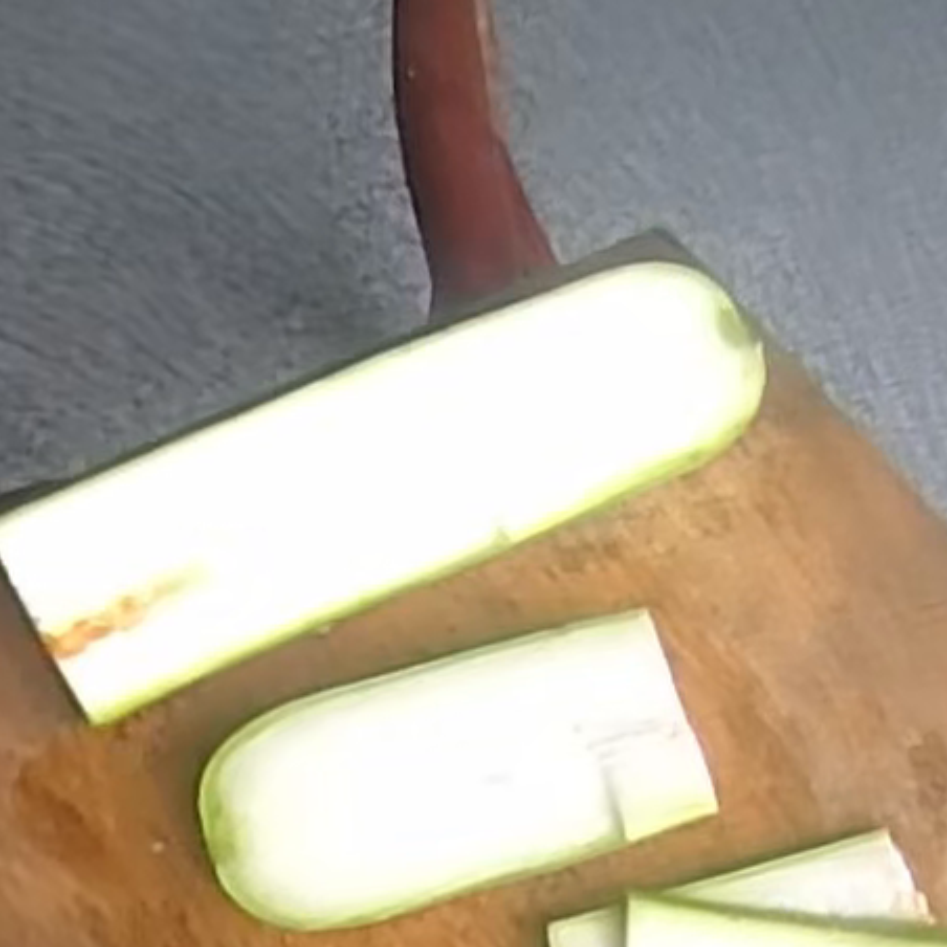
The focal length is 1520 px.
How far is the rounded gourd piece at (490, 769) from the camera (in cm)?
38.8
